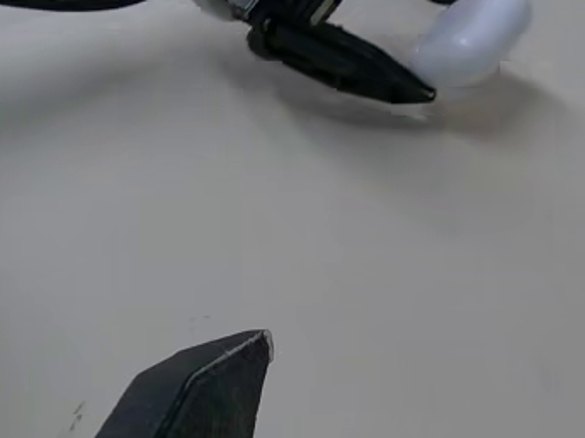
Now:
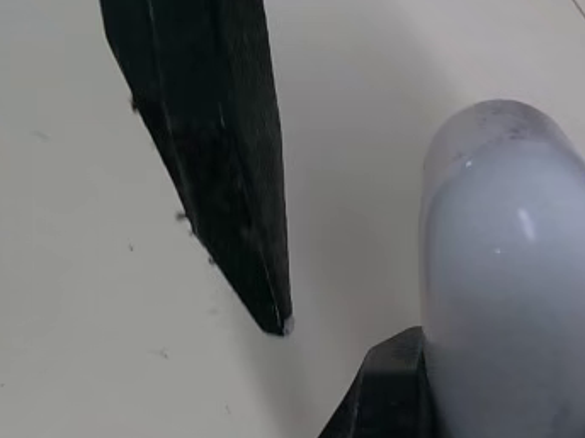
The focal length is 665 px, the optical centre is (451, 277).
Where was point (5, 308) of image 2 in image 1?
[340, 249]
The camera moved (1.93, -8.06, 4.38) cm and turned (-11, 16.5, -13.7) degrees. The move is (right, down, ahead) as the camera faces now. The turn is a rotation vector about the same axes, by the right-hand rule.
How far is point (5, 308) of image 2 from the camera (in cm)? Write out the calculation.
Match in image 1: (340, 249)
Lens distortion: too large to triangulate
Estimated depth ≈ 17.3 cm
